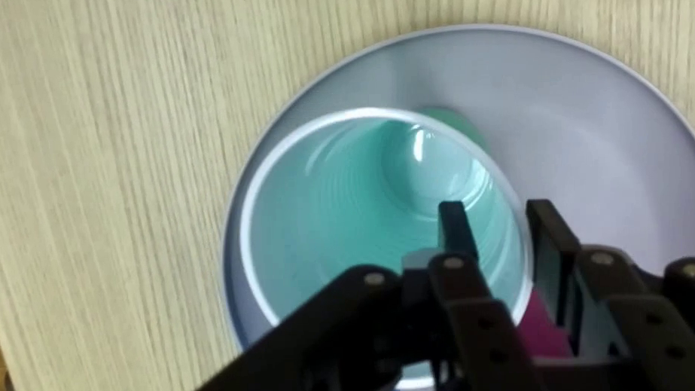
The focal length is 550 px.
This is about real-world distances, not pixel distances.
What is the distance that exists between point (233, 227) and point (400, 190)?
0.325 feet

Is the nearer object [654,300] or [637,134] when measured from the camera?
[654,300]

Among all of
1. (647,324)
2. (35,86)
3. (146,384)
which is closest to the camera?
(647,324)

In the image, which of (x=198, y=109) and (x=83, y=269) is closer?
(x=198, y=109)

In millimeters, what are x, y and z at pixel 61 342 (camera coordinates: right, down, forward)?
(-172, 89, 354)

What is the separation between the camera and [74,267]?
33.6 centimetres

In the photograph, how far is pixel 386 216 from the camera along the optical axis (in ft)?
0.85

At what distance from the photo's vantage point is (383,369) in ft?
0.40

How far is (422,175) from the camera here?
0.883ft

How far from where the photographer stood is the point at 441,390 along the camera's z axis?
0.304 feet

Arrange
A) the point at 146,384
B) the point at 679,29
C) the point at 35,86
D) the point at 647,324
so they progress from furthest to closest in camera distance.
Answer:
the point at 146,384 → the point at 35,86 → the point at 679,29 → the point at 647,324

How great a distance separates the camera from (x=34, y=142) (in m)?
0.32

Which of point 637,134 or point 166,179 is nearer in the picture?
point 637,134

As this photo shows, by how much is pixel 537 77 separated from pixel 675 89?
71mm

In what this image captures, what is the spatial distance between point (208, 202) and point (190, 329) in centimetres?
8.2

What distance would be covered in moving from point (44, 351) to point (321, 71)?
24.5 centimetres

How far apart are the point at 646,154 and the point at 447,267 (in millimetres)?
194

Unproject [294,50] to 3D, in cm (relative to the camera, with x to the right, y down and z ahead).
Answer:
(-2.6, -7.3, 28.0)

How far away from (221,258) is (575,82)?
8.12 inches

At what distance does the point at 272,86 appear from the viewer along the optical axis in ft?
0.94

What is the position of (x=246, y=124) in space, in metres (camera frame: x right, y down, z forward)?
(-0.053, -0.037, 0.295)

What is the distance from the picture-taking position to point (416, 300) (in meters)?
0.12

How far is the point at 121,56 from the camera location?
0.967 ft
